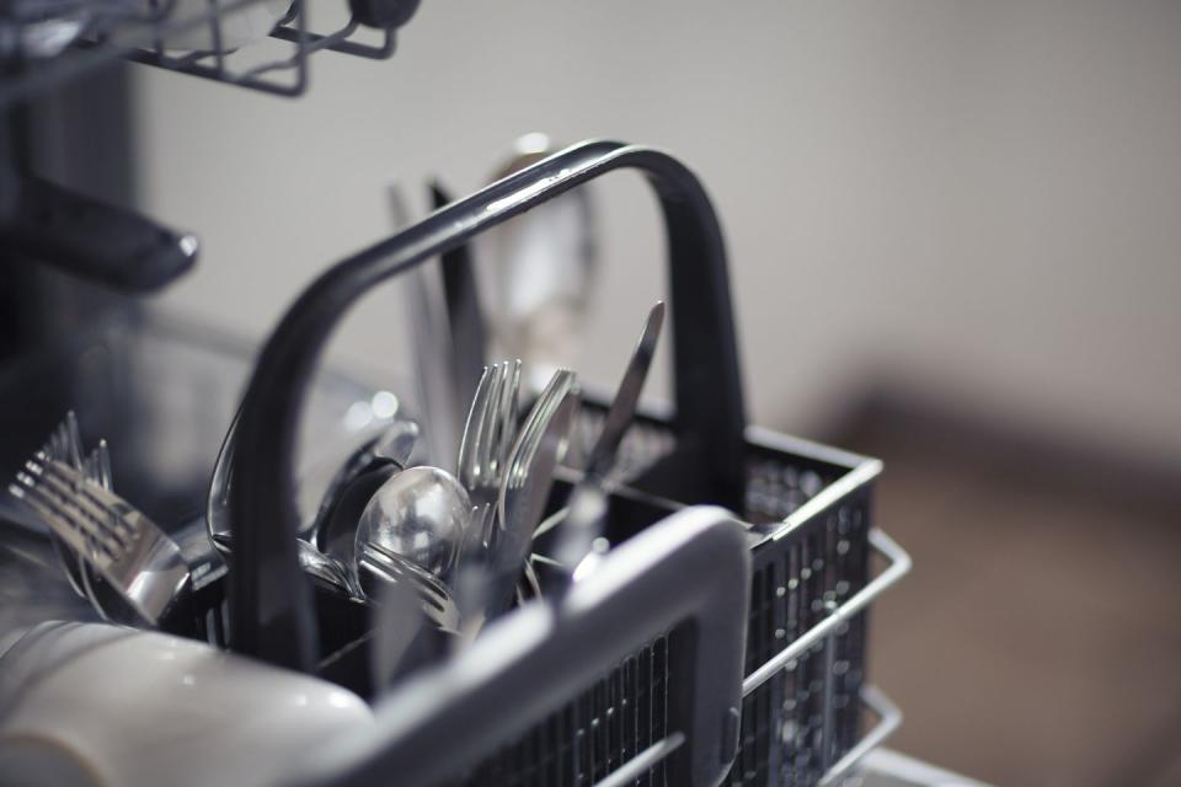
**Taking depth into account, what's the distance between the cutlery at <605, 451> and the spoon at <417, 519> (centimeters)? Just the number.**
9.9

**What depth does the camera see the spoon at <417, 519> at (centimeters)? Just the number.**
73.6

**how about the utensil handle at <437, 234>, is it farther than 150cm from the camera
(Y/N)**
N

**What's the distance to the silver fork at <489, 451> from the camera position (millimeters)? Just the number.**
760

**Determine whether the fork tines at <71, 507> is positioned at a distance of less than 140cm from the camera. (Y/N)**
Y

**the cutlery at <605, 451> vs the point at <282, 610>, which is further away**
cutlery at <605, 451>

